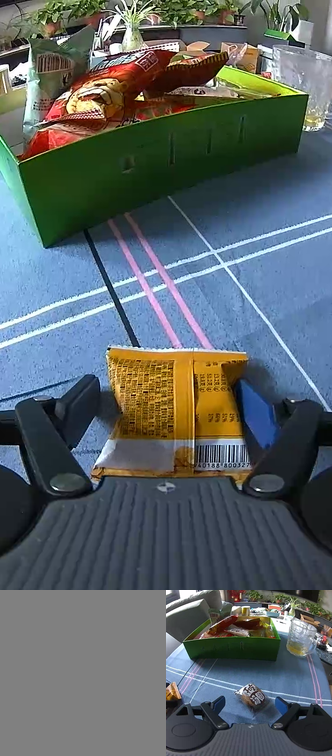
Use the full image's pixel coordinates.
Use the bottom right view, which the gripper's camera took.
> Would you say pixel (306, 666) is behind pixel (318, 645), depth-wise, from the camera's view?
nope
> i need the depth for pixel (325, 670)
62 cm
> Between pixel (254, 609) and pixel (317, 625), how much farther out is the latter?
56 cm
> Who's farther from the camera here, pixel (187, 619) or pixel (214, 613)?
pixel (187, 619)
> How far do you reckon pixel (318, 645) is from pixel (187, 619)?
104 cm
